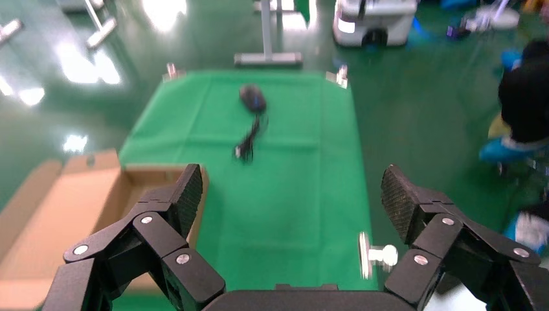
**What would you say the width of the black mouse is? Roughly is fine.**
The true width of the black mouse is 57 mm.

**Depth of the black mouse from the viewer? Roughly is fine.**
The distance between the camera and the black mouse comes out to 769 mm.

